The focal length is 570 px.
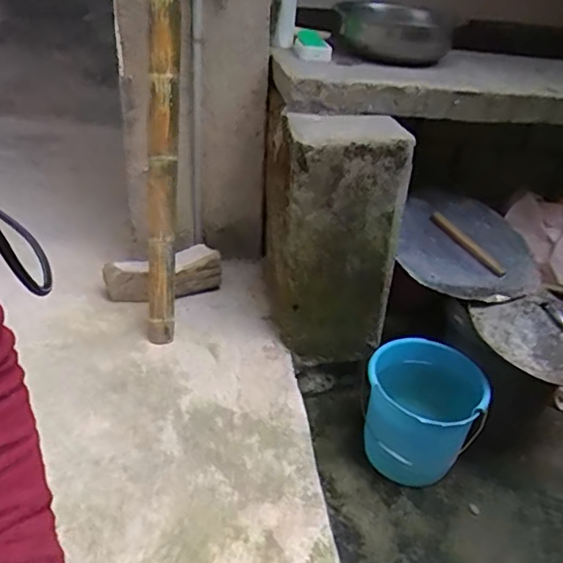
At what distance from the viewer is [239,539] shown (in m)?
1.05

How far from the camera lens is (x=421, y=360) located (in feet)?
4.88

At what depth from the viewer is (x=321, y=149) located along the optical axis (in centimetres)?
126.8

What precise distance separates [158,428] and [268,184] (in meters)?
0.74

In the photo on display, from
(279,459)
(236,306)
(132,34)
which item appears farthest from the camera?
(236,306)

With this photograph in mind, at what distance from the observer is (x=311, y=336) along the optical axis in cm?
151.8

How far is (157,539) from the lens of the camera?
1.02 metres

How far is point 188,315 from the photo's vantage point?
5.202ft

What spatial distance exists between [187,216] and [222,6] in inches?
22.37

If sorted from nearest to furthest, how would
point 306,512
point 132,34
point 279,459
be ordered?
point 306,512, point 279,459, point 132,34

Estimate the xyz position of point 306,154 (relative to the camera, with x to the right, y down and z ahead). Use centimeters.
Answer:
(5.7, -28.5, 129.2)

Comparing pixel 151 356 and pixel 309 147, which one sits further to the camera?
pixel 151 356

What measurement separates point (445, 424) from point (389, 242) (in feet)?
1.53

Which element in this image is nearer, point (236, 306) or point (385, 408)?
point (385, 408)

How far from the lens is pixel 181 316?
157.0 cm

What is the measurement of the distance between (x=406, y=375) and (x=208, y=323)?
0.55 meters

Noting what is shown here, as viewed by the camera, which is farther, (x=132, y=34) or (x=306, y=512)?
(x=132, y=34)

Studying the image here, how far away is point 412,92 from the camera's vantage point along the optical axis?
1366 mm

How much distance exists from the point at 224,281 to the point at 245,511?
0.77 m

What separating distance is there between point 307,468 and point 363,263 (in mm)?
529

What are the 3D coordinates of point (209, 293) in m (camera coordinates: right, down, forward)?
(-0.207, 0.035, 1.663)

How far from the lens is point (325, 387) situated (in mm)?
1640

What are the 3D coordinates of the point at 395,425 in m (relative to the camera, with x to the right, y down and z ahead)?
(0.260, 0.330, 1.315)
